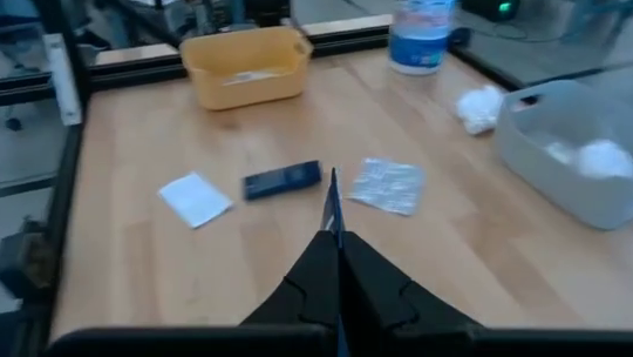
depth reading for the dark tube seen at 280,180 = 48 cm
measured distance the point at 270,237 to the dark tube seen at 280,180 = 8 cm
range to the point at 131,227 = 44 cm
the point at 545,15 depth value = 362 cm
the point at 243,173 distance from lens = 51 cm
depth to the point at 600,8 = 317 cm
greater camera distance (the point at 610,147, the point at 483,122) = the point at 483,122
